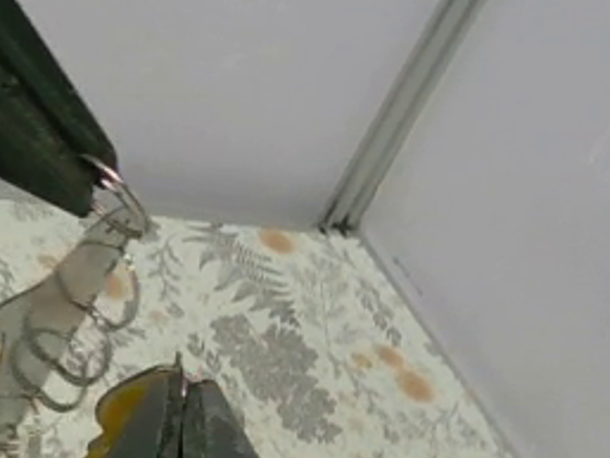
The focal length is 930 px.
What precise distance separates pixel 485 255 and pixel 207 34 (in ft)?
1.147

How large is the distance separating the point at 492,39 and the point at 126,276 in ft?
1.453

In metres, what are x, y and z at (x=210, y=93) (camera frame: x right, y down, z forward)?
(-0.098, -0.136, 0.946)

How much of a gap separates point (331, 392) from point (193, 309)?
0.142m

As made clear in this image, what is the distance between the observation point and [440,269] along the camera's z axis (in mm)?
1005

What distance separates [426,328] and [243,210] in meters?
0.247

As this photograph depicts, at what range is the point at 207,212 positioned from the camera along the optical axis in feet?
3.429

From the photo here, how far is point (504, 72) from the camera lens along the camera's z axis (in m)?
0.958

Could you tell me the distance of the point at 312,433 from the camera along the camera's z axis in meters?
0.764

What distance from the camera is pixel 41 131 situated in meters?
0.171

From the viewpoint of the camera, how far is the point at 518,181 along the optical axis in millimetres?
930

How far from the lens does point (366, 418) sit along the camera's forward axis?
81.3 centimetres

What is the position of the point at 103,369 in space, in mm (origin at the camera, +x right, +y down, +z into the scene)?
(-155, 108, 696)

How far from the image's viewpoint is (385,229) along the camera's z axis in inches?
42.44

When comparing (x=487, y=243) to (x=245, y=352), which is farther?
(x=487, y=243)

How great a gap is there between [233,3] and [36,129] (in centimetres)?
74.9

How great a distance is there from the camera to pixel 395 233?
1066mm

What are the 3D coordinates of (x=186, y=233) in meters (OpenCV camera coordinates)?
(-0.119, 0.005, 0.921)

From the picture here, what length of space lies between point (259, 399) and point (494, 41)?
0.449 meters
